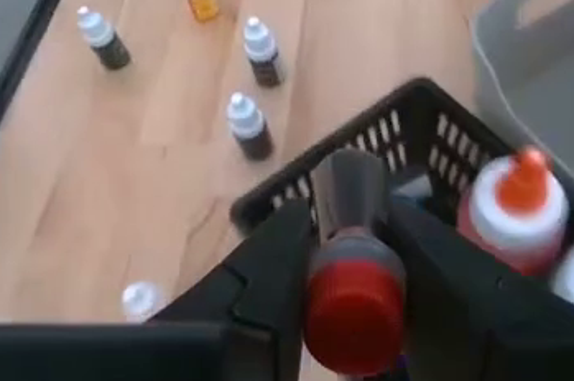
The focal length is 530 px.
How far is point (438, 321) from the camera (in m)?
0.074
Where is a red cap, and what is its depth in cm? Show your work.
Location: (352, 322)
Edges: (351, 375), (357, 260)
Apparent span = sqrt((357 - 351)^2 + (375 - 260)^2) = 115 px
Real span ≈ 1.8 cm
Depth = focal length * real span / apparent span = 530 * 1.8 / 115 = 8.3 cm
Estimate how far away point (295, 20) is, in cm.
36.1
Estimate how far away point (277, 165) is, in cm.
30.0
